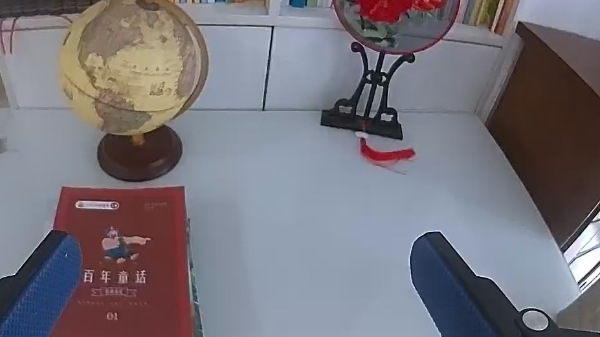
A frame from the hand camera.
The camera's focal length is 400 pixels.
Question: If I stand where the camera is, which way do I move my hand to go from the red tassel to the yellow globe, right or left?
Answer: left

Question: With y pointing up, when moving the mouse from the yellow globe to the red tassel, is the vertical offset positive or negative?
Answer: negative

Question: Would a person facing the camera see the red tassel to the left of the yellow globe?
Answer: yes

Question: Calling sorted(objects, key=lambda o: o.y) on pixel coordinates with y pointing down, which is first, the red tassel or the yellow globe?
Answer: the yellow globe

